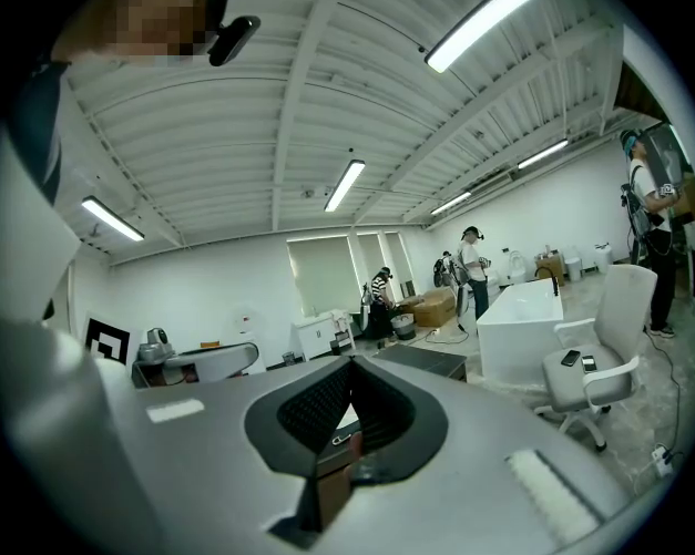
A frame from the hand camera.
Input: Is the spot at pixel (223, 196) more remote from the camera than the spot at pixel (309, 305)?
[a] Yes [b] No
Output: [b] No
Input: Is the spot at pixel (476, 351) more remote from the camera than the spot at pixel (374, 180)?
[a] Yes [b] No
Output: [b] No
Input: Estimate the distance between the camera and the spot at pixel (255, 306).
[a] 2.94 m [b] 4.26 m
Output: [a] 2.94 m
